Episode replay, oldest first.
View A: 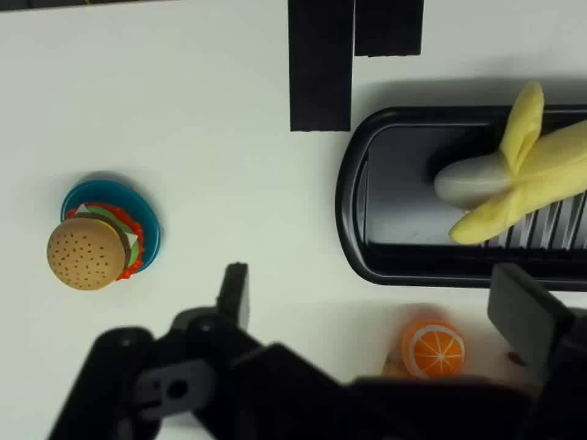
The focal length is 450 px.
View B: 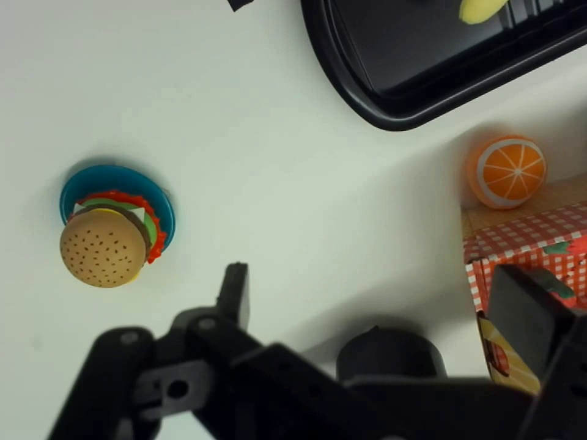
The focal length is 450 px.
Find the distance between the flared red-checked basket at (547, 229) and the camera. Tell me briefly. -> Maybe 315 mm.
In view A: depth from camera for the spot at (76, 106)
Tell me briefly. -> Close to 390 mm.
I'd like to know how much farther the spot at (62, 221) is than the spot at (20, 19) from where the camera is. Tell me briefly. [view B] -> The spot at (62, 221) sits 76 mm further back.
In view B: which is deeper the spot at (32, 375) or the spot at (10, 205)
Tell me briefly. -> The spot at (32, 375) sits farther back.
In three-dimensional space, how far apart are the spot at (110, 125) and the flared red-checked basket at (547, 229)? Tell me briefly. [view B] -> Estimated: 335 mm.
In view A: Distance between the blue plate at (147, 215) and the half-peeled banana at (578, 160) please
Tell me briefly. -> Looks like 344 mm.
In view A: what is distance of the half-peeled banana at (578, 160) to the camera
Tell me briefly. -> The camera is 306 mm from the half-peeled banana at (578, 160).
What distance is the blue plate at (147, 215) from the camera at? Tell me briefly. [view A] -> It's roughly 412 mm from the lens.
